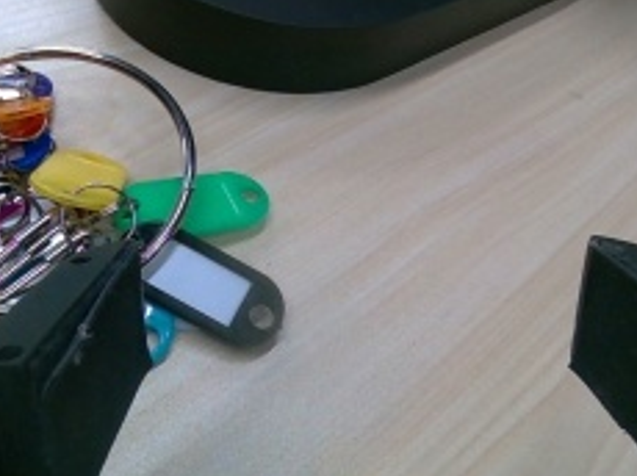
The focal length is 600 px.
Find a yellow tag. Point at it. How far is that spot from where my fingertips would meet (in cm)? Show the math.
Where the fingertips would meet: pixel (353, 275), depth ≈ 11.4 cm
Yellow tag: pixel (78, 178), depth ≈ 16.6 cm
Ahead = object depth − fingertip depth = 16.6 − 11.4 = 5.2 cm
Right of the fingertips ≈ -7.1 cm
Down from the fingertips ≈ -2.3 cm
Total distance = √(ahead² + right² + down²) = √(5.2² + (-7.1)² + (-2.3)²) = 9.1 cm
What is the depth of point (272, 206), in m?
0.193
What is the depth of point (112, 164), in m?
0.180
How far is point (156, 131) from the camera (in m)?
0.201
